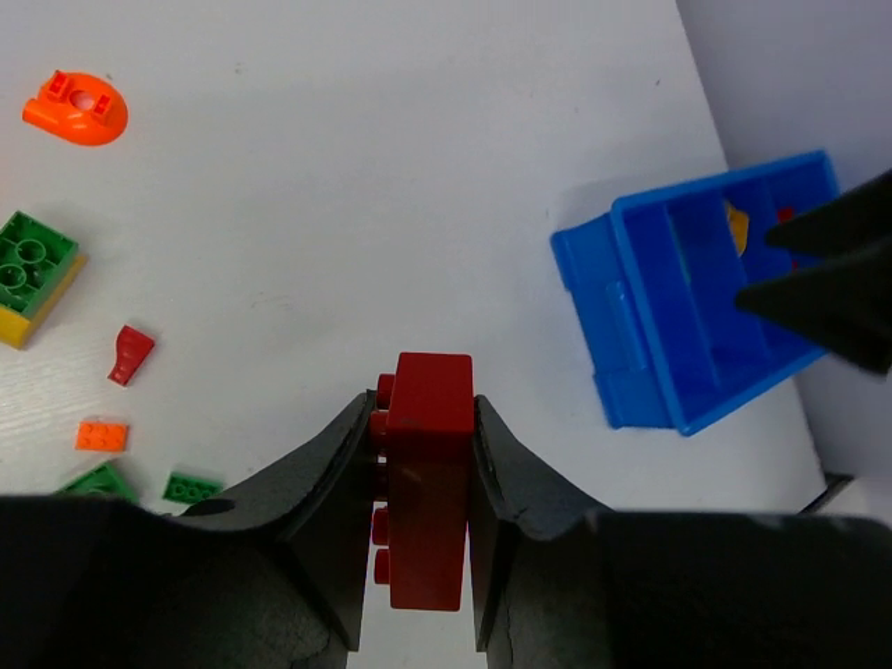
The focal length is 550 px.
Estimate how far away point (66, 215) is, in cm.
32.7
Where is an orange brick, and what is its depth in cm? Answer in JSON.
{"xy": [106, 438], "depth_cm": 31.6}
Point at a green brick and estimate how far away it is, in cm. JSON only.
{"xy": [38, 254], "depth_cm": 29.3}
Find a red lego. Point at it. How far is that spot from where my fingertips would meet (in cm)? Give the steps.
Where the fingertips would meet: at (422, 402), depth ≈ 14.9 cm
Red lego: at (134, 344), depth ≈ 32.4 cm
Forward = object depth - fingertip depth = 32.4 - 14.9 = 17.5 cm
Right of the fingertips ≈ -17.9 cm
Down from the fingertips ≈ -1.3 cm
Straight-line distance = sqrt(forward^2 + right^2 + down^2) = sqrt(17.5^2 + (-17.9)^2 + (-1.3)^2) = 25.1 cm
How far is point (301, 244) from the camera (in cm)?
39.2
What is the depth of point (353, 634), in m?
0.102
